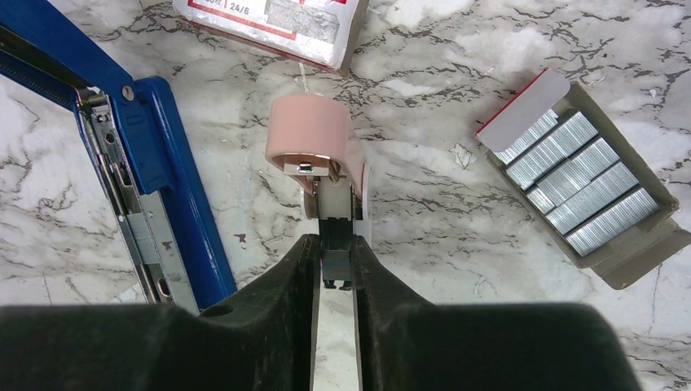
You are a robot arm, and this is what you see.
Work out how far left or right the red-and-white box at pixel [305, 30] is from the claw. Tell me briefly. Around 0.010 m to the left.
How far ahead of the fingertips, in the direction they point, is the red-and-white box at pixel [305, 30]? Tell me briefly. About 0.048 m, forward only.
